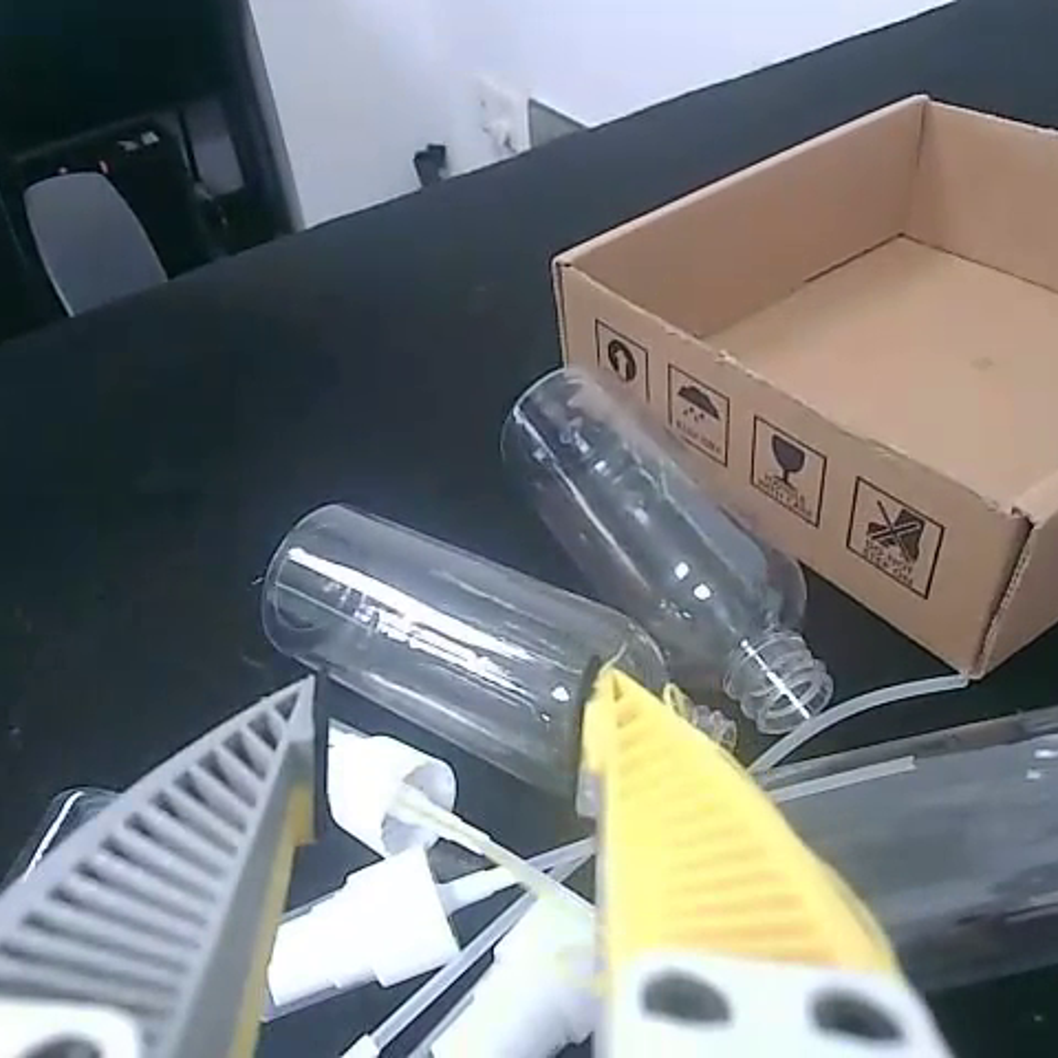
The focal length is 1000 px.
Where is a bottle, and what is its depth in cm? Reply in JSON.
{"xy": [995, 843], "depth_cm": 20.9}
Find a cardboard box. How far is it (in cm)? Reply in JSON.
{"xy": [887, 331], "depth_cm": 36.6}
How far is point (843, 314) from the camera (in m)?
0.378
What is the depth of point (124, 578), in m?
0.311
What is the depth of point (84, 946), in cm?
7.9
